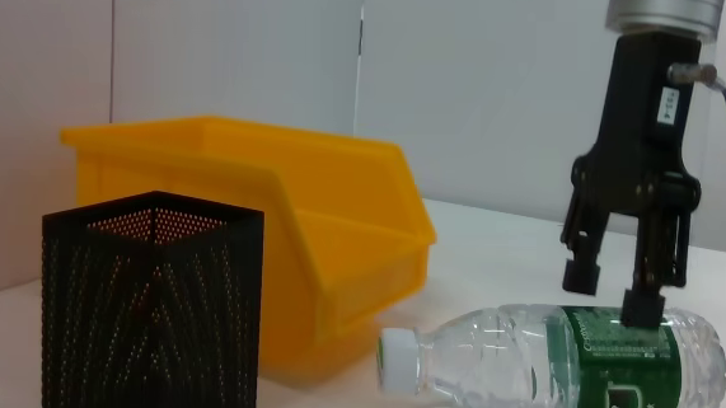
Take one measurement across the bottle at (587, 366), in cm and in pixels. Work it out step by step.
Real size ~ 17.6 cm
Edge pixels: (378, 366), (725, 366)
Apparent size = 725 - 378 = 347 px
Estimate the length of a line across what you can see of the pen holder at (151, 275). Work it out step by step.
Real size ~ 9.5 cm
Edge pixels: (43, 310), (260, 310)
Apparent size = 260 - 43 = 217 px
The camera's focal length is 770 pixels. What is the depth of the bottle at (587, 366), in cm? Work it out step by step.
Depth = focal length * real size / apparent size = 770 * 17.6 / 347 = 39.1 cm
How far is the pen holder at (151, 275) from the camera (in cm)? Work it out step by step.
Depth = focal length * real size / apparent size = 770 * 9.5 / 217 = 33.7 cm
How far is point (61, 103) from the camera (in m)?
0.572
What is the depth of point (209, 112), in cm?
72.2
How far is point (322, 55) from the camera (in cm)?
88.9
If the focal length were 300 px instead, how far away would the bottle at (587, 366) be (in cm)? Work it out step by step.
Depth = focal length * real size / apparent size = 300 * 17.6 / 347 = 15.2 cm
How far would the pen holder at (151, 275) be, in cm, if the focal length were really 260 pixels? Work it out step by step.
Depth = focal length * real size / apparent size = 260 * 9.5 / 217 = 11.4 cm
